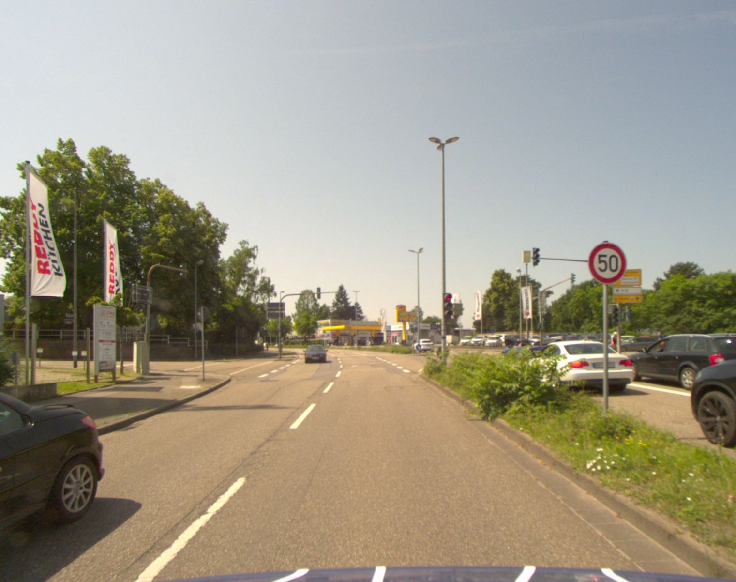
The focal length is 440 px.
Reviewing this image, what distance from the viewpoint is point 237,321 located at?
52.0 meters

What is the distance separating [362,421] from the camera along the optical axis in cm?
909

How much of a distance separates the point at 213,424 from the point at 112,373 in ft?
33.2

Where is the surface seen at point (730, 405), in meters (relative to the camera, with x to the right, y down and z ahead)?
(4.64, 1.45, 5.35)

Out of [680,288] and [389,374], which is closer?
[389,374]

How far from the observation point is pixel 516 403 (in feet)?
25.4

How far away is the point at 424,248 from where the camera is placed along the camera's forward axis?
43086 millimetres

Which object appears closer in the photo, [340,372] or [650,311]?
[340,372]

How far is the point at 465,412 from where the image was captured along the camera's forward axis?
369 inches

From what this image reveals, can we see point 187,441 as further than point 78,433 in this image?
Yes

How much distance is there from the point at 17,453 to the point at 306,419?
21.3 ft

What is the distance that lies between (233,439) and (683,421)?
813cm

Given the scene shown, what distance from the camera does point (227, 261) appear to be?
2308 inches

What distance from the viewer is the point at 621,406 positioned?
9.50m

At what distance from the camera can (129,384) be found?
16.9m

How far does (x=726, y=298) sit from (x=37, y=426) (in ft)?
228

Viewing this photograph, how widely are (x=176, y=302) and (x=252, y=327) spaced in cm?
1083

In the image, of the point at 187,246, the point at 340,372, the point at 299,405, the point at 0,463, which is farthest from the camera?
the point at 187,246

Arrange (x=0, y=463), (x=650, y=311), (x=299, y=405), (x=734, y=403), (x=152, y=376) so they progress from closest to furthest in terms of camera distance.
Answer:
(x=0, y=463) < (x=734, y=403) < (x=299, y=405) < (x=152, y=376) < (x=650, y=311)

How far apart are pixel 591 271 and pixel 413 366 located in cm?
2012

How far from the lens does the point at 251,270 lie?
61101 millimetres

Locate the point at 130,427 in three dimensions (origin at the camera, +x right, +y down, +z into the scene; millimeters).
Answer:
(-4919, 2844, 9031)

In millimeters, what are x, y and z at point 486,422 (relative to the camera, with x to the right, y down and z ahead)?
(2134, 2345, 7581)
